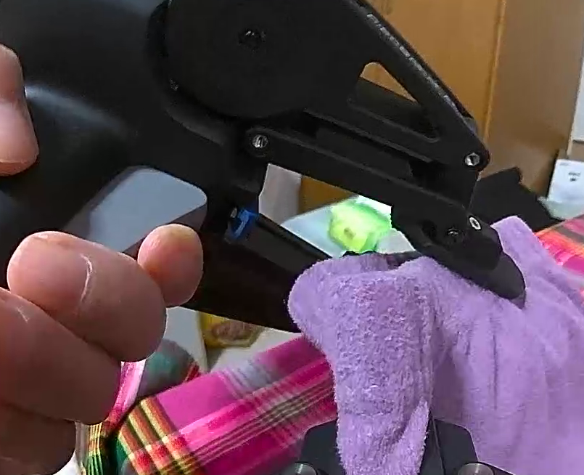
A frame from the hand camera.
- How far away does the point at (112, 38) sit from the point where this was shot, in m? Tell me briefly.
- The point at (112, 38) lies at roughly 0.085 m from the camera.
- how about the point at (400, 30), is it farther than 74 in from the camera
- nope
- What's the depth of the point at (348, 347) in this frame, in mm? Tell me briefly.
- From the lens, the point at (348, 347) is about 105 mm away.
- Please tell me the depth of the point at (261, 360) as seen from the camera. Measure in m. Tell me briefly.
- The z-distance from the camera to the point at (261, 360) is 0.282 m.
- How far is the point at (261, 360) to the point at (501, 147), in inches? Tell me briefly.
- The point at (261, 360) and the point at (501, 147) are 41.7 in apart.
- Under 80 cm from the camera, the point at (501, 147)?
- nope
